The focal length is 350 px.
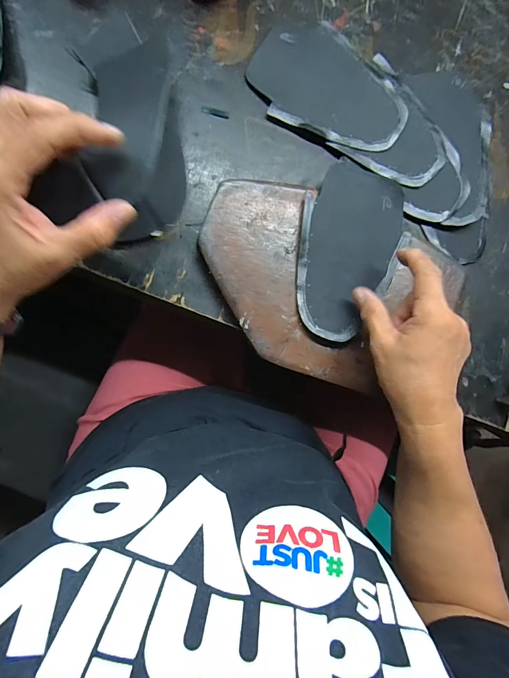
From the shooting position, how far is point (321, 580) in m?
0.20

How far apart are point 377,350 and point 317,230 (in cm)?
13.0

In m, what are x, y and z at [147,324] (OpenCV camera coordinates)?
(-0.149, -0.020, 0.481)

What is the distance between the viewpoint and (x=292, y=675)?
16.0 cm

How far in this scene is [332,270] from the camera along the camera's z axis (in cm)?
34.0

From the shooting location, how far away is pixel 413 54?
1.260 ft

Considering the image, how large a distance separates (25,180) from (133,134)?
0.252ft

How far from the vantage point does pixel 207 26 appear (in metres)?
0.35

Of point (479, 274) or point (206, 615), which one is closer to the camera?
point (206, 615)

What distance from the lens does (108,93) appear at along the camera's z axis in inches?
10.27

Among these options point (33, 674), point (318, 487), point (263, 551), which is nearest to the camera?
point (33, 674)

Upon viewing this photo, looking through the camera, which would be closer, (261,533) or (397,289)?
(261,533)

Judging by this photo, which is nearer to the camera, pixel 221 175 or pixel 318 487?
pixel 318 487

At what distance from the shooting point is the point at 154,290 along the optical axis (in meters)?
0.33

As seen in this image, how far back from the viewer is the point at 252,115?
0.35 meters

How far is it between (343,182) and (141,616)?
0.36 m

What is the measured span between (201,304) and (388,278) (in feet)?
0.62

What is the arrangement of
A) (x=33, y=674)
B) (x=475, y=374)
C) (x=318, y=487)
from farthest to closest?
(x=475, y=374) → (x=318, y=487) → (x=33, y=674)

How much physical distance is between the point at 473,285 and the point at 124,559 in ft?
1.36

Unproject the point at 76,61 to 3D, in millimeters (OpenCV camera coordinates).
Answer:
(-157, -245, 306)

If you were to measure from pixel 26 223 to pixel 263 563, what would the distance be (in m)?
0.25

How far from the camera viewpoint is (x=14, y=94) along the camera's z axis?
0.20 meters

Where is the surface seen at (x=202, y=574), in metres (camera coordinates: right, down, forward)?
(-0.029, 0.131, 0.191)
